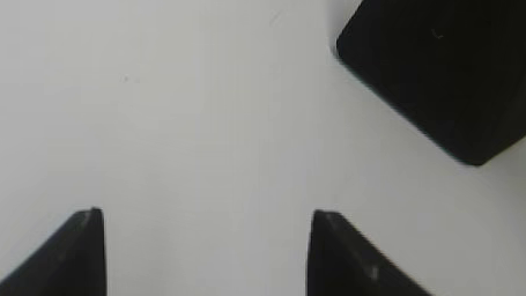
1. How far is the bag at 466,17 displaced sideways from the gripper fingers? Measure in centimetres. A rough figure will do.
19 right
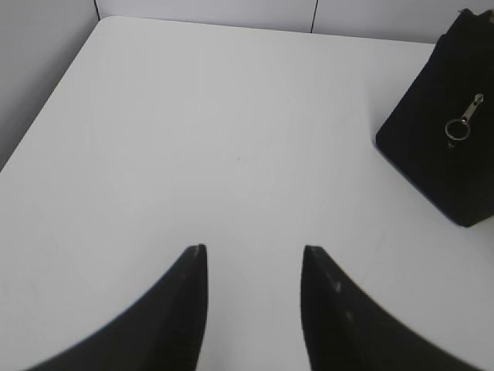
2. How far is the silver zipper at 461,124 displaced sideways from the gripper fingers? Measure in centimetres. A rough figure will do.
22 right
